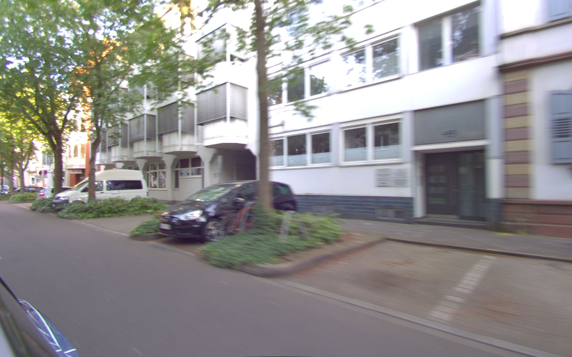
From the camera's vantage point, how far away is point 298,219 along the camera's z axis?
6181 mm

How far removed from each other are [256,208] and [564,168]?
765cm

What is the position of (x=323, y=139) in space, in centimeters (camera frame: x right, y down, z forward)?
(231, -209, 1660)

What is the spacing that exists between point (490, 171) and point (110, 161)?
27.0 m

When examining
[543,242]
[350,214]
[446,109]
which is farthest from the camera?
[350,214]

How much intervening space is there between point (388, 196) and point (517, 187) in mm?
3557

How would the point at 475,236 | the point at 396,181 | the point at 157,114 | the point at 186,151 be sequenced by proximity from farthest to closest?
1. the point at 157,114
2. the point at 186,151
3. the point at 396,181
4. the point at 475,236

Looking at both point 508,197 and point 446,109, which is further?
point 446,109

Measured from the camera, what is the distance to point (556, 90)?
7383mm

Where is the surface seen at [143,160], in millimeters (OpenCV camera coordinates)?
(-10922, -1320, 23546)

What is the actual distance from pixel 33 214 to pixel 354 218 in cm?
1822

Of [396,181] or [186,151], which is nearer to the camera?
[396,181]

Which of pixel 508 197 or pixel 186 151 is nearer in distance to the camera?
pixel 508 197

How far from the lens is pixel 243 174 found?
61.4 feet

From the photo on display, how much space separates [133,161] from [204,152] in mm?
10154

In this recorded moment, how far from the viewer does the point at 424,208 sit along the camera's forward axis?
1042 centimetres

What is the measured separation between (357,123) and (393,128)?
132 inches

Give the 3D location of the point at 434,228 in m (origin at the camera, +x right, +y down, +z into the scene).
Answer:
(4.63, 1.51, 8.97)

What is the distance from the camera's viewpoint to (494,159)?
27.3 feet

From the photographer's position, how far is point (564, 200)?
735 centimetres

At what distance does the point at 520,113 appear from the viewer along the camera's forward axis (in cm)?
786

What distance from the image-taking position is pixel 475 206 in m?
9.56

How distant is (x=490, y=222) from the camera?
908cm
